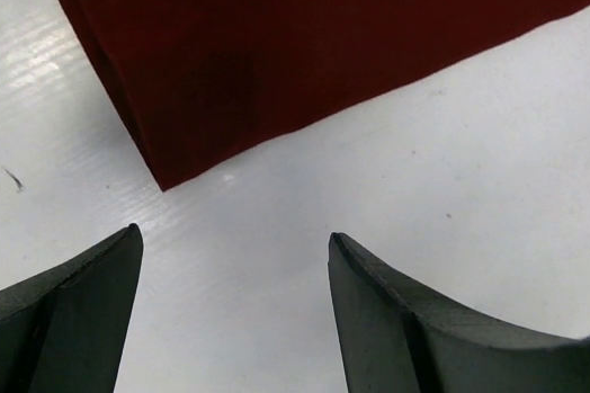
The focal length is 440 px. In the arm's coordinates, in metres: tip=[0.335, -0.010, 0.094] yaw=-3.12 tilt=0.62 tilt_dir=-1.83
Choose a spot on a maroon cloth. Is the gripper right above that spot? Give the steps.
Maroon cloth: at (229, 30)
Where the gripper would land: (209, 177)
Offset right in the picture ≈ 0.010 m
Offset up in the picture ≈ 0.072 m
Picture right, in the arm's axes = (cos(yaw), sin(yaw)) = (cos(-3.12), sin(-3.12)) = (-1.000, -0.022)
Picture up, in the arm's axes = (-sin(yaw), cos(yaw)) = (0.022, -1.000)
Move = offset right × picture right + offset up × picture up = 0.010 × (-1.000, -0.022) + 0.072 × (0.022, -1.000) = (-0.008, -0.072) m
Goal = tip + move = (0.335, -0.010) + (-0.008, -0.072) = (0.327, -0.082) m
Distance to move = √((-0.008)² + (-0.072)²) = 0.072 m
Lined up (within 0.02 m)? 0.072 ≥ 0.02, so no
